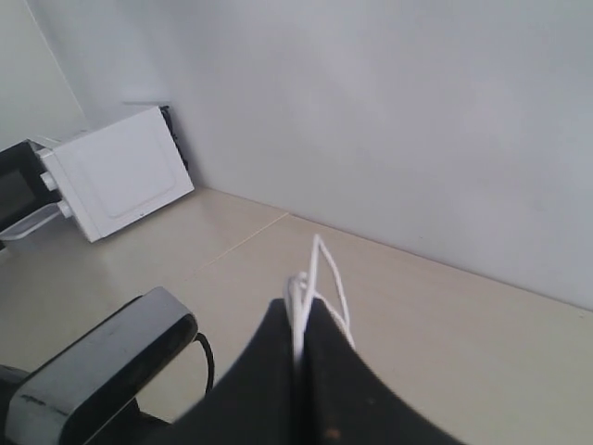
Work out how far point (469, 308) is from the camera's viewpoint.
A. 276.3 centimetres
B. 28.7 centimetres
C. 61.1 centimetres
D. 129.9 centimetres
C. 61.1 centimetres
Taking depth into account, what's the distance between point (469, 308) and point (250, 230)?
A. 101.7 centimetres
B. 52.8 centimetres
B. 52.8 centimetres
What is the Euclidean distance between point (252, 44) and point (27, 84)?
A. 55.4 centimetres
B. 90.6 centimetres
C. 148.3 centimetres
C. 148.3 centimetres
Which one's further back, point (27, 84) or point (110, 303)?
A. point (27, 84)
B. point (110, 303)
A. point (27, 84)
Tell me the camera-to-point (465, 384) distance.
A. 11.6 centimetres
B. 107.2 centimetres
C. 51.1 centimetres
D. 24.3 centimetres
C. 51.1 centimetres
